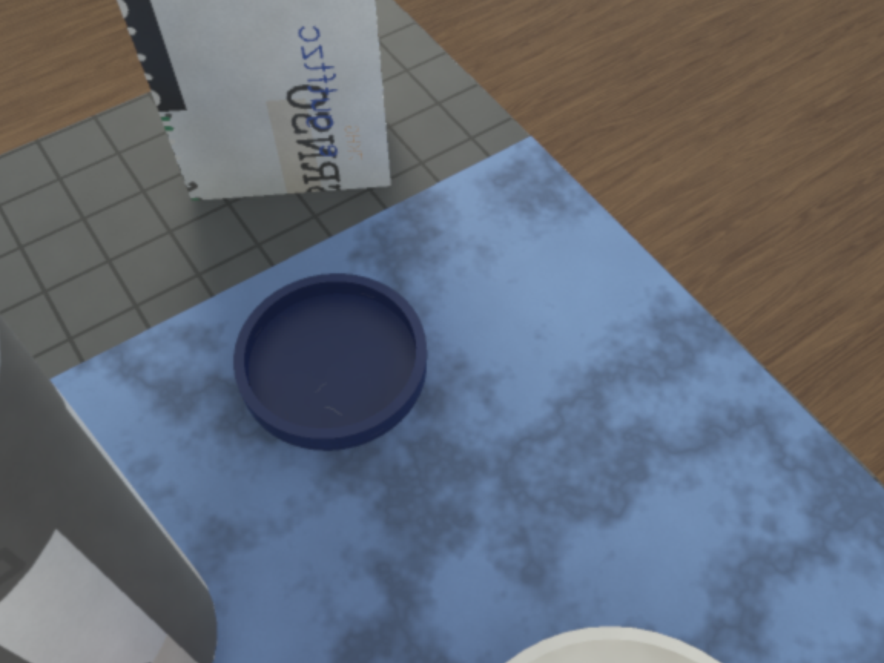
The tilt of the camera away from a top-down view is 33°.
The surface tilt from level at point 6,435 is 90°.
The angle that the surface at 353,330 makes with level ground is 0°.
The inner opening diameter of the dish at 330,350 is 5 cm.
